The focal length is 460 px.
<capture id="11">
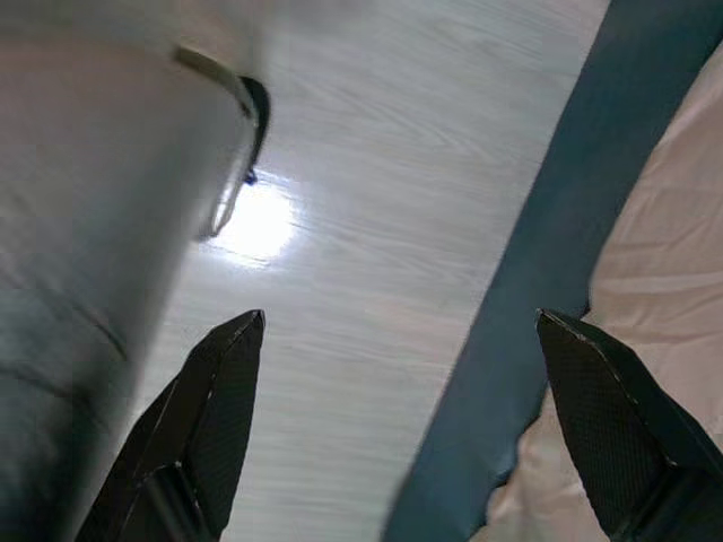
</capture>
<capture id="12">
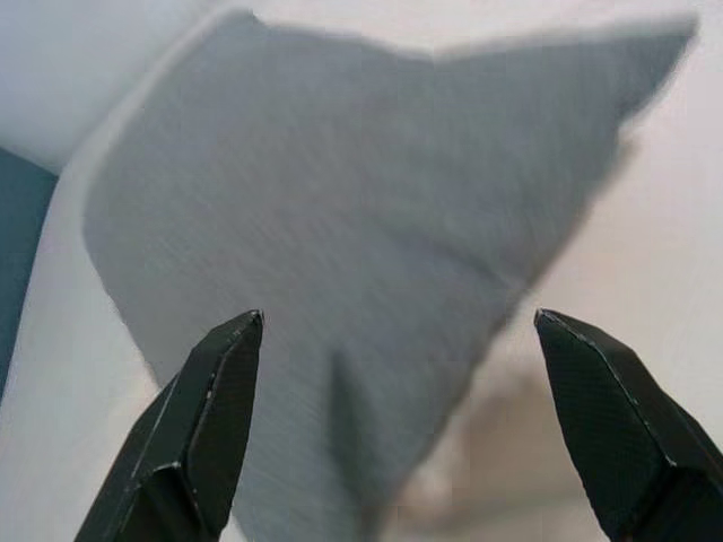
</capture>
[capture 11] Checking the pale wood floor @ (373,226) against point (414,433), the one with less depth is the pale wood floor @ (373,226).
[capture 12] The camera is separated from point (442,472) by 19.8 centimetres.
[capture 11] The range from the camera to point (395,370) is 67.7 centimetres.
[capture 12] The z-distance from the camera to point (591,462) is 8.7 centimetres.
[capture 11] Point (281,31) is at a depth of 52.6 centimetres.
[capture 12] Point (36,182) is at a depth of 87.8 centimetres.
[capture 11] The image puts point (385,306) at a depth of 64.7 centimetres.
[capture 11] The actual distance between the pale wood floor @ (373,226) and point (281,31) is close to 25.8 centimetres.
